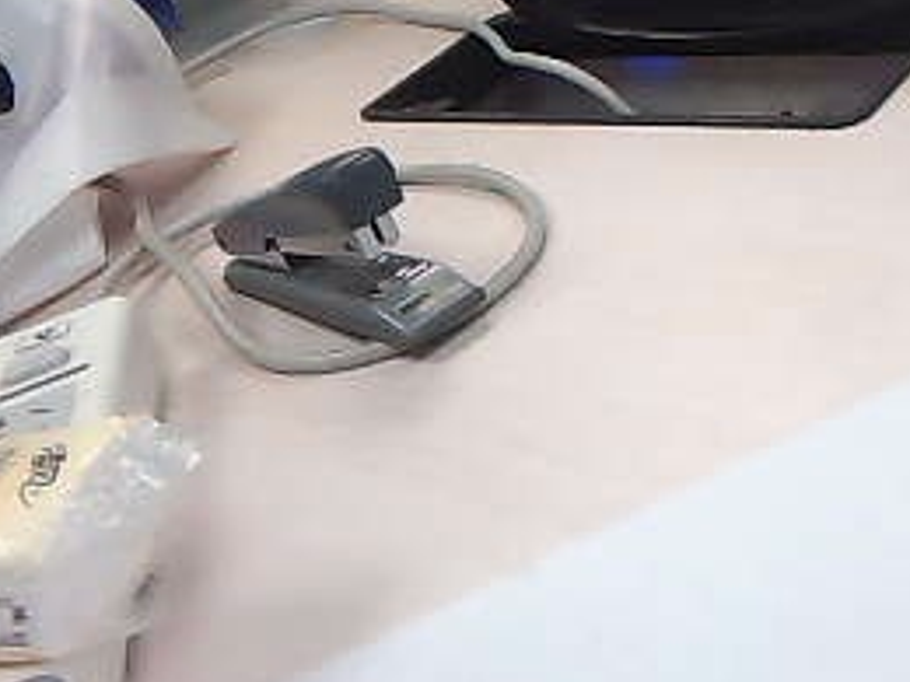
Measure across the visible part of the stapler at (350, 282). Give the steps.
Physical size ≈ 6.9 cm
Opposite edges: (281, 182), (397, 348)
Apparent size = sqrt((397 - 281)^2 + (348 - 182)^2) = 203 px
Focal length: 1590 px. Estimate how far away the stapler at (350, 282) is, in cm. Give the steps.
Distance = focal length * physical size / apparent size = 1590 * 6.9 / 203 = 54.0 cm
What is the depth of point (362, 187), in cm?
50.7
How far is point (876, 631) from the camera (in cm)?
34.3
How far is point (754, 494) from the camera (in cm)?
39.8
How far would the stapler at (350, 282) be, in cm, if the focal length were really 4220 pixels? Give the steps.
Distance = focal length * physical size / apparent size = 4220 * 6.9 / 203 = 143.4 cm
